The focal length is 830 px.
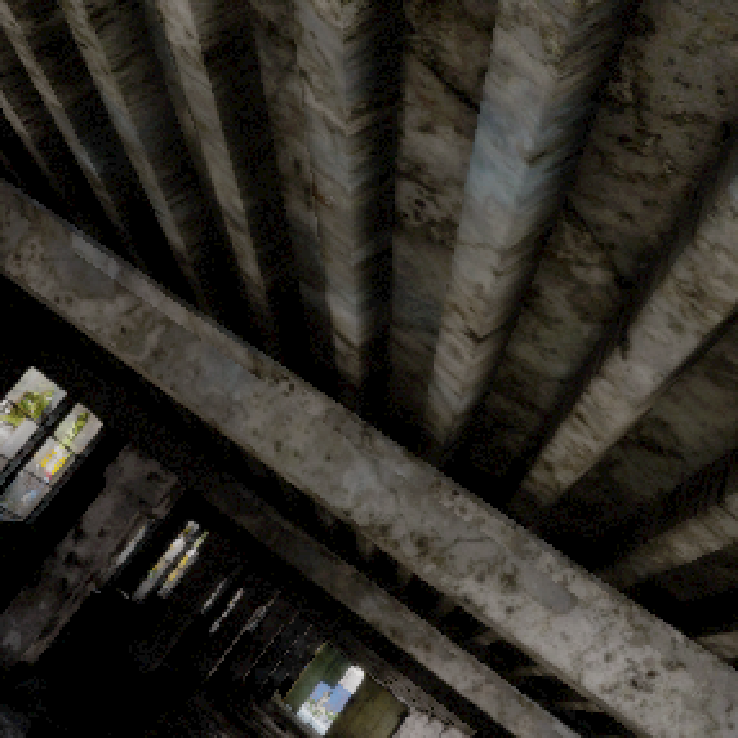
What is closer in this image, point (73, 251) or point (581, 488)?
point (581, 488)

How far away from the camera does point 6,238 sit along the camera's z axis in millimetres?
4548

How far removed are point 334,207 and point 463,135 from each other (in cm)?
56

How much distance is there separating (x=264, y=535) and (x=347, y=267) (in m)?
7.36

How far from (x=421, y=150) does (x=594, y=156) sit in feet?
1.86

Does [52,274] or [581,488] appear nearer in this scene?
[581,488]

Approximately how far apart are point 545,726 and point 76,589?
218 inches

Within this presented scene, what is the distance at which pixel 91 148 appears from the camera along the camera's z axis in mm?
3816

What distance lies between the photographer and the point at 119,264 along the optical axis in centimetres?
433

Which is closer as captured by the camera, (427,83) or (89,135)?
(427,83)

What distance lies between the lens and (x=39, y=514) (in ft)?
48.8

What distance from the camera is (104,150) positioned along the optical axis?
3887 millimetres

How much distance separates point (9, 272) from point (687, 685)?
13.1 feet

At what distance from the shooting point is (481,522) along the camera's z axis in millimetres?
3888

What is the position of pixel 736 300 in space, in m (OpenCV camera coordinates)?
(0.78, -0.15, 1.97)

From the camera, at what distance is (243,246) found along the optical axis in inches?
140

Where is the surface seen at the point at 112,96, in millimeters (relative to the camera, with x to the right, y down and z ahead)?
(-998, -1046, 3084)

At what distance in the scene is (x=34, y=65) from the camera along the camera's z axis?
3.30m

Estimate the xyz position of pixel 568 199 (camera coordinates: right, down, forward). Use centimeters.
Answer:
(50, -44, 230)

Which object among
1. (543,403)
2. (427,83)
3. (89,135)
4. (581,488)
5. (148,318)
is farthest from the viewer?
(148,318)

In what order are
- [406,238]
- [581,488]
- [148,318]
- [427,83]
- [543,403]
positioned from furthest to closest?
[148,318]
[581,488]
[543,403]
[406,238]
[427,83]

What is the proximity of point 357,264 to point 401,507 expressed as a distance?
141 cm

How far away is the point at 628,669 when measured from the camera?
3.74m
